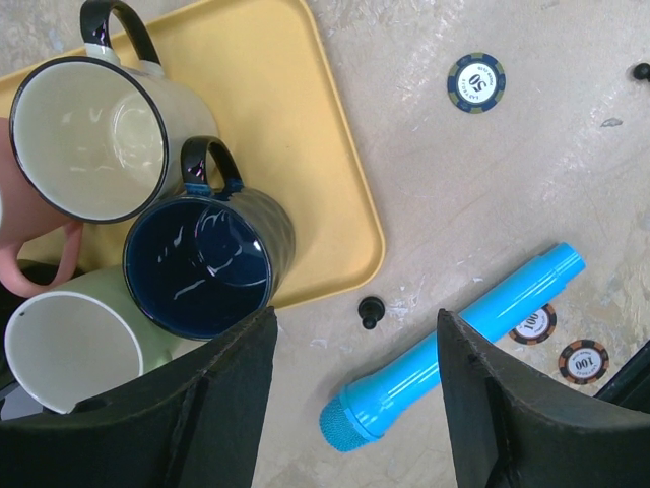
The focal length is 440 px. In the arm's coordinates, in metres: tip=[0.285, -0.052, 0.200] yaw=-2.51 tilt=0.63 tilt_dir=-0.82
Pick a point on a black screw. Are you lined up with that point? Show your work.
Black screw: pixel (371, 307)
Spot straight below the gripper: (388, 225)
Offset right in the image ≈ -0.012 m
Offset up in the image ≈ -0.063 m
Image right, in the arm's axes = (cos(yaw), sin(yaw)) = (cos(-2.51), sin(-2.51)) = (-0.807, -0.590)
Image up, in the arm's axes = (-sin(yaw), cos(yaw)) = (0.590, -0.807)
Move = offset right × image right + offset up × image up = -0.012 × (-0.807, -0.590) + (-0.063) × (0.590, -0.807) = (-0.027, 0.058) m
Goal = tip + move = (0.285, -0.052) + (-0.027, 0.058) = (0.258, 0.006) m
Length of the move = √((-0.027)² + 0.058²) = 0.064 m
Lined up (within 0.02 m)? 0.064 ≥ 0.02, so no
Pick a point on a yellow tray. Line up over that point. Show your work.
Yellow tray: pixel (239, 46)
Spot straight below the gripper: (388, 225)
Offset right in the image ≈ -0.104 m
Offset up in the image ≈ 0.126 m
Image right, in the arm's axes = (cos(yaw), sin(yaw)) = (cos(-2.51), sin(-2.51)) = (-0.807, -0.590)
Image up, in the arm's axes = (-sin(yaw), cos(yaw)) = (0.590, -0.807)
Move = offset right × image right + offset up × image up = -0.104 × (-0.807, -0.590) + 0.126 × (0.590, -0.807) = (0.158, -0.040) m
Goal = tip + move = (0.285, -0.052) + (0.158, -0.040) = (0.443, -0.092) m
Length of the move = √(0.158² + (-0.040)²) = 0.163 m
Lined up before the move (within 0.02 m)? 0.163 ≥ 0.02, so no
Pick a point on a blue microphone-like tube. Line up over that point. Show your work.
Blue microphone-like tube: pixel (355, 419)
Spot straight below the gripper: (388, 225)
Offset right in the image ≈ -0.020 m
Offset up in the image ≈ -0.138 m
Image right, in the arm's axes = (cos(yaw), sin(yaw)) = (cos(-2.51), sin(-2.51)) = (-0.807, -0.590)
Image up, in the arm's axes = (-sin(yaw), cos(yaw)) = (0.590, -0.807)
Move = offset right × image right + offset up × image up = -0.020 × (-0.807, -0.590) + (-0.138) × (0.590, -0.807) = (-0.065, 0.123) m
Goal = tip + move = (0.285, -0.052) + (-0.065, 0.123) = (0.220, 0.071) m
Length of the move = √((-0.065)² + 0.123²) = 0.139 m
Lined up before the move (within 0.02 m)? 0.139 ≥ 0.02, so no
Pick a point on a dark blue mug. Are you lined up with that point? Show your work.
Dark blue mug: pixel (209, 244)
Spot straight below the gripper: (388, 225)
Offset right in the image ≈ -0.130 m
Offset up in the image ≈ -0.012 m
Image right, in the arm's axes = (cos(yaw), sin(yaw)) = (cos(-2.51), sin(-2.51)) = (-0.807, -0.590)
Image up, in the arm's axes = (-sin(yaw), cos(yaw)) = (0.590, -0.807)
Move = offset right × image right + offset up × image up = -0.130 × (-0.807, -0.590) + (-0.012) × (0.590, -0.807) = (0.098, 0.086) m
Goal = tip + move = (0.285, -0.052) + (0.098, 0.086) = (0.383, 0.034) m
Length of the move = √(0.098² + 0.086²) = 0.130 m
Lined up (within 0.02 m)? 0.130 ≥ 0.02, so no
